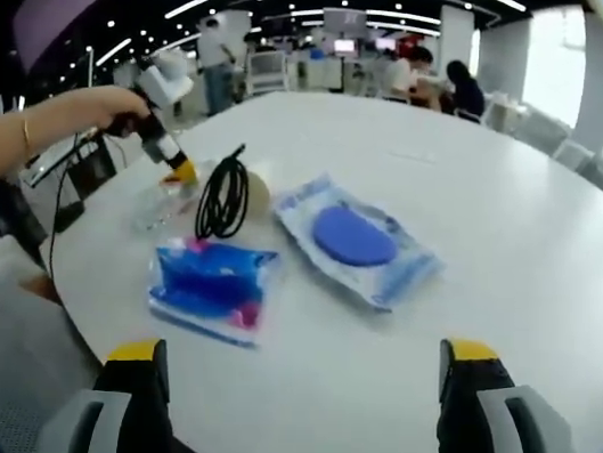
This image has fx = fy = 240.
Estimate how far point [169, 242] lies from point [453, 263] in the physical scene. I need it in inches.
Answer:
Approx. 14.4 inches.
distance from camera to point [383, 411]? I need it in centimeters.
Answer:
Approx. 13.9 centimeters.
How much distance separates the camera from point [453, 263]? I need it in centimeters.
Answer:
Approx. 24.9 centimeters.
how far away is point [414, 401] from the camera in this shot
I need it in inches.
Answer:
Approx. 5.6 inches.
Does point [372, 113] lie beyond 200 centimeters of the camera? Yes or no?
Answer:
No.
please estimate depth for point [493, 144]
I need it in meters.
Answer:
Approx. 0.598 meters.
